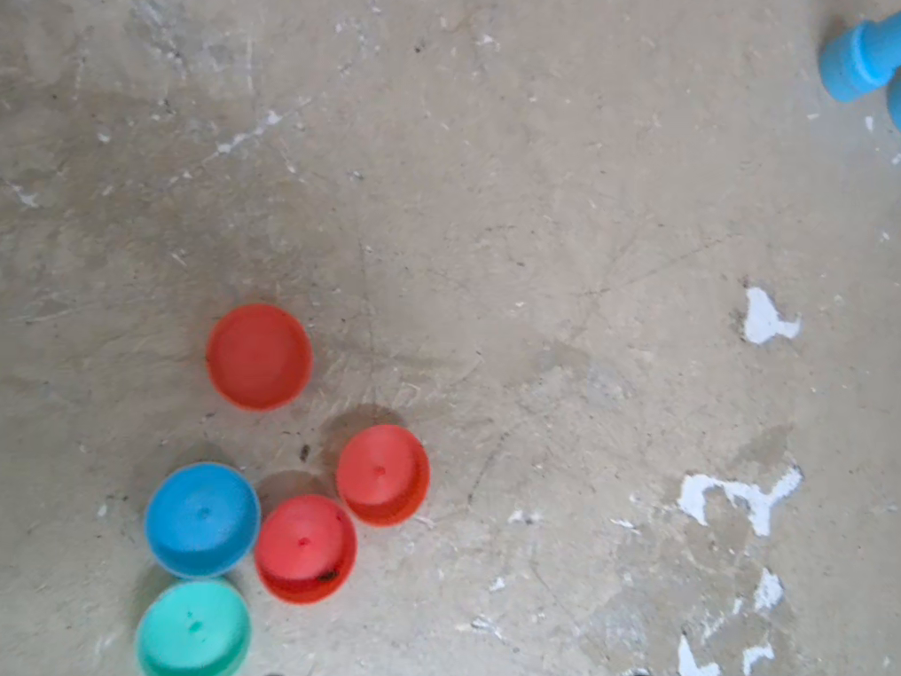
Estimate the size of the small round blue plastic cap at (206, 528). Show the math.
True size: about 2.6 cm
Endpoints: (178, 470), (227, 569)
Size in pixels = sqrt((227 - 178)^2 + (569 - 470)^2) = 110 px
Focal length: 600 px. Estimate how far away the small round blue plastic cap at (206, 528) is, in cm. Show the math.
Distance = focal length * true size / size in pixels = 600 * 2.6 / 110 = 14.2 cm
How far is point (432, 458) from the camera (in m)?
0.18
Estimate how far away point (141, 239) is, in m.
0.15
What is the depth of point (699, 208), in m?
0.23
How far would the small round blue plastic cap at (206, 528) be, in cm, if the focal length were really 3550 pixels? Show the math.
Distance = focal length * true size / size in pixels = 3550 * 2.6 / 110 = 83.9 cm
